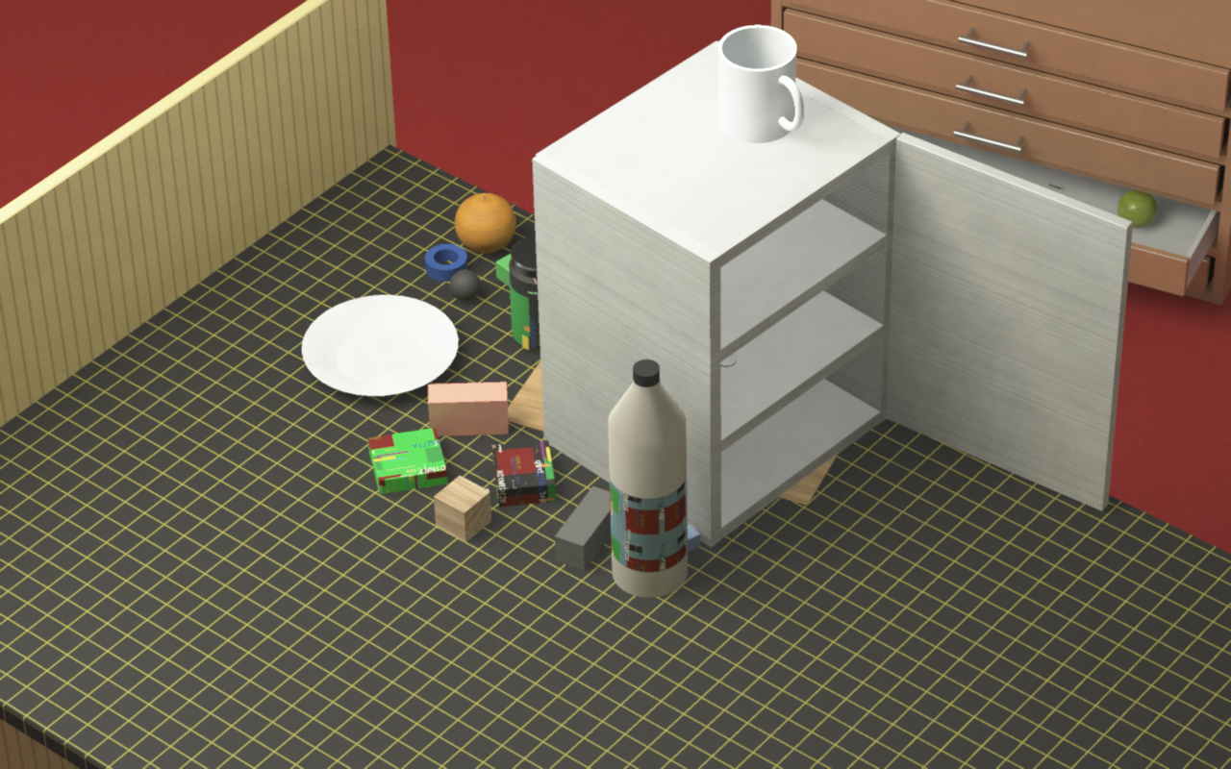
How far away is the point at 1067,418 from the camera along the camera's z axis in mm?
4409

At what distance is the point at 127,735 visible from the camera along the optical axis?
13.832ft

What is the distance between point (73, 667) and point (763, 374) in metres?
0.866

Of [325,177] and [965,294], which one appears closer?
[965,294]

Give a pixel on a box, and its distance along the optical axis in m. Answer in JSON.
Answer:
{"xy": [408, 460], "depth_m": 4.521}

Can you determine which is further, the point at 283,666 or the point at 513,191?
the point at 513,191

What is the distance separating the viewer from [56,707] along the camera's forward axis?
13.947ft

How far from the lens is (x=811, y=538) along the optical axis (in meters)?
4.439

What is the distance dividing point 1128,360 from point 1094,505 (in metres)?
1.298

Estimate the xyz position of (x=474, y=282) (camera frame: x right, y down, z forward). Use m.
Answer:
(-0.177, -0.129, 4.761)

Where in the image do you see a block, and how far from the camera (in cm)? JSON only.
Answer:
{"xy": [585, 531], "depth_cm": 439.6}

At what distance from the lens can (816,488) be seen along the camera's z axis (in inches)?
177.28

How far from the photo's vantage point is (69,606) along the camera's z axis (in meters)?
4.376

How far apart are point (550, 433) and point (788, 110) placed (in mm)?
527

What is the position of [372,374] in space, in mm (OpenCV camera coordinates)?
(-300, -12, 4673)

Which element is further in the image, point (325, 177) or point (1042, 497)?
point (325, 177)

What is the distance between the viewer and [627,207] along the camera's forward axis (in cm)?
422.9

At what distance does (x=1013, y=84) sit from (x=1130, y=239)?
60.99 inches

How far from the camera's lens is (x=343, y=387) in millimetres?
4629
